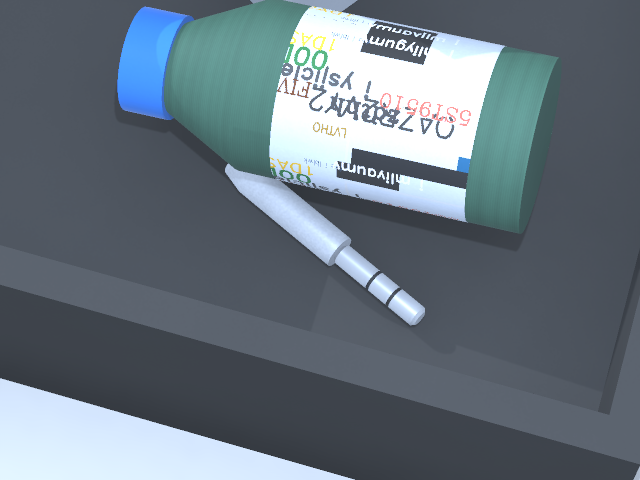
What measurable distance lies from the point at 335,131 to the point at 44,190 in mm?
96

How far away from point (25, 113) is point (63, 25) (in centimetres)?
3.1

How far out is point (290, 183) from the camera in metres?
0.613

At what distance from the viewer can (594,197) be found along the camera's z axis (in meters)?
0.612

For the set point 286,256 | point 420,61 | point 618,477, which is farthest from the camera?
point 286,256

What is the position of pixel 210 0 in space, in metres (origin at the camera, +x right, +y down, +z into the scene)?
(-0.033, -0.072, 0.638)

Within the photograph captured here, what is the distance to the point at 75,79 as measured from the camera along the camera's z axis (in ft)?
2.056

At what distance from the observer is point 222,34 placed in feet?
1.899

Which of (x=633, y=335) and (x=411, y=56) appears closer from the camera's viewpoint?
(x=633, y=335)

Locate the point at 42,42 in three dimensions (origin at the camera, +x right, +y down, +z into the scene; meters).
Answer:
(-0.083, -0.059, 0.632)

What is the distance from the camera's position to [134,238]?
606 mm

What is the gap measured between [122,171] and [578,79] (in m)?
0.137

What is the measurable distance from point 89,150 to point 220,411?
9.9cm

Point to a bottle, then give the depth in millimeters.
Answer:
(353, 105), 564 millimeters

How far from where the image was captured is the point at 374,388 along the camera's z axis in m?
0.512

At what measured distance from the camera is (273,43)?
0.571m

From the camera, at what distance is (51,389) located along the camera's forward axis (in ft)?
1.927
